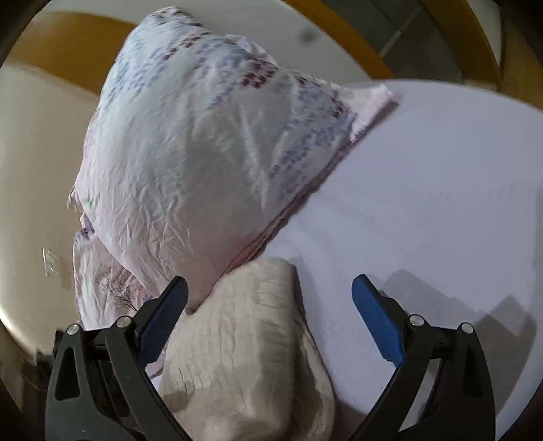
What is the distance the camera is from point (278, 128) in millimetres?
191

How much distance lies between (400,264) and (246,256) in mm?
197

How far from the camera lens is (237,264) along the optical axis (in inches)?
10.98

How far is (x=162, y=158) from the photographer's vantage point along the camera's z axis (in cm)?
20.1

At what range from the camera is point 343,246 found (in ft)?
0.55

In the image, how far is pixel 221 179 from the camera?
0.688 feet

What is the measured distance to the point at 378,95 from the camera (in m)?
0.17

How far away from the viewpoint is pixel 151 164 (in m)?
0.21

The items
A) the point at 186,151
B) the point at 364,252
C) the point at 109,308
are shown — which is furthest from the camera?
the point at 109,308

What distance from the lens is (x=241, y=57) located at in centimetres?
16.6

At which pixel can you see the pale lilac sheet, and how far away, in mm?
(424,190), 120 mm

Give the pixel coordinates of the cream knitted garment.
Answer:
[244,343]

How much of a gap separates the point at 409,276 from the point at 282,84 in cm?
20.2

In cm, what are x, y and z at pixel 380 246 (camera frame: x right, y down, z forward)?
(8.1, 1.9, 13.8)

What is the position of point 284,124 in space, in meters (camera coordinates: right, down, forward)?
(0.015, -0.096, 0.190)

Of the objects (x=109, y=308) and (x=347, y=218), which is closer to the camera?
(x=347, y=218)

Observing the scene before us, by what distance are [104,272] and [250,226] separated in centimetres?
36.9

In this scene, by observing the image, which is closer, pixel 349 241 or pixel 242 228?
pixel 349 241

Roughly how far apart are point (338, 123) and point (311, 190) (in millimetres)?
83

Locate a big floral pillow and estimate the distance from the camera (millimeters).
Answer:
(204, 142), 190 millimeters
